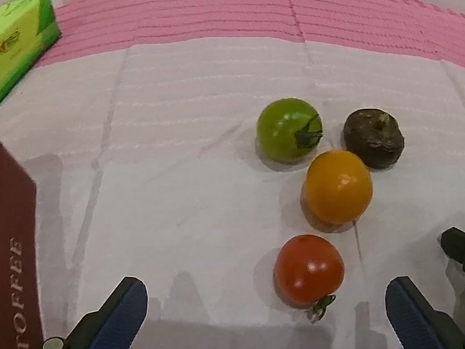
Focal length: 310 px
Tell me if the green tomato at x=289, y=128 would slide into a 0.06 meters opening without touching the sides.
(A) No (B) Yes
(B) Yes
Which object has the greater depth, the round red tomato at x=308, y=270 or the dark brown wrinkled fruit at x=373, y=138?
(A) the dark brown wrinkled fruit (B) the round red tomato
(A) the dark brown wrinkled fruit
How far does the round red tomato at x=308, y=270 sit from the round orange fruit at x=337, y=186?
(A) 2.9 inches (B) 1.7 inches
(B) 1.7 inches
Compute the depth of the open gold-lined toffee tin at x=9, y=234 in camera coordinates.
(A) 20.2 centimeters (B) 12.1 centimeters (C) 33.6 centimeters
(B) 12.1 centimeters
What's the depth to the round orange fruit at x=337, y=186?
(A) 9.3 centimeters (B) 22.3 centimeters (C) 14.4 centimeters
(C) 14.4 centimeters
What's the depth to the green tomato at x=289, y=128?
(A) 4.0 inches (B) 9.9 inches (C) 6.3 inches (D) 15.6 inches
(C) 6.3 inches
